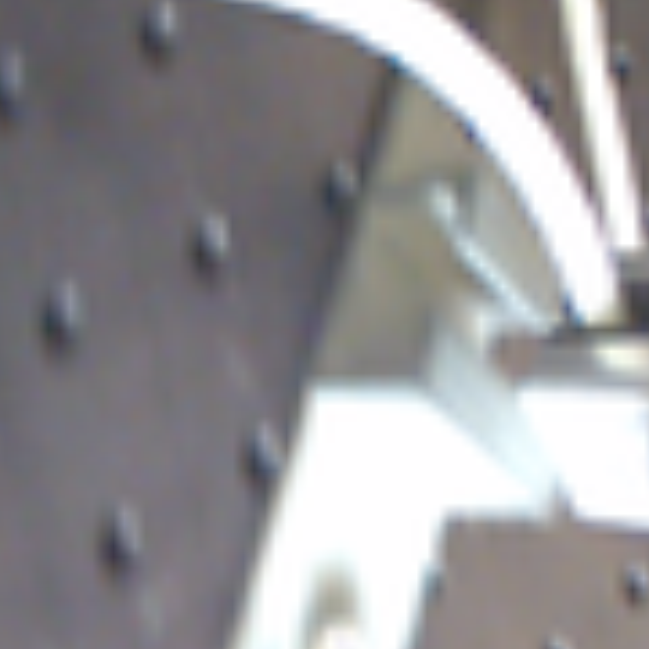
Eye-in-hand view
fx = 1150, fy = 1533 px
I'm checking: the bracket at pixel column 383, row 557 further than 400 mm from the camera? No
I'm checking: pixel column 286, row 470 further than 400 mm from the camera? No
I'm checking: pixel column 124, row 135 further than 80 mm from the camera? Yes
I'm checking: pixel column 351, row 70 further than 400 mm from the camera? No
